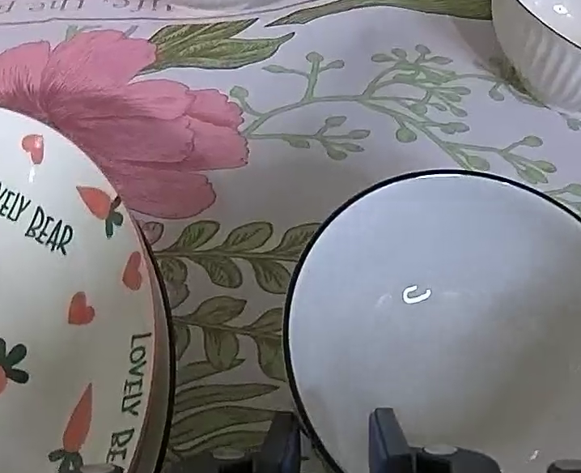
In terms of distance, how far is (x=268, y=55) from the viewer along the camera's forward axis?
0.31 m

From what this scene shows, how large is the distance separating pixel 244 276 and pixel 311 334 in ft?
0.22

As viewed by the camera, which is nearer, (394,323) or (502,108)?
(394,323)

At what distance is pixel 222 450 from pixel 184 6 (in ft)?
0.76

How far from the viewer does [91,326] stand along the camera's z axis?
0.601ft

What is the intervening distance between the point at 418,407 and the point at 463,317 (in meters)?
0.04

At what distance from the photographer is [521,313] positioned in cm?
19.6

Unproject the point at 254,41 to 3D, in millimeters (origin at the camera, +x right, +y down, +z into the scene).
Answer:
(-20, -106, 318)

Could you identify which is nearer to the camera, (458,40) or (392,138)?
(392,138)

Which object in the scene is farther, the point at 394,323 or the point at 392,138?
the point at 392,138

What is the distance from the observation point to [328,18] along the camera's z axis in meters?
0.34

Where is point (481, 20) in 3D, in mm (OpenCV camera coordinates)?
(121, -141, 360)

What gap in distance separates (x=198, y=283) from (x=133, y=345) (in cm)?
6.6

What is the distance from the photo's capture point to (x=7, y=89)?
11.11 inches

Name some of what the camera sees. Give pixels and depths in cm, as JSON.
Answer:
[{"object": "floral tablecloth", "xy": [403, 127], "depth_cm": 29.2}]

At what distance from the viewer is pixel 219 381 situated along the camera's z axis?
0.689ft

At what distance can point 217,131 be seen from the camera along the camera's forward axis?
0.909ft

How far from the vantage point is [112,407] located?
6.38 inches
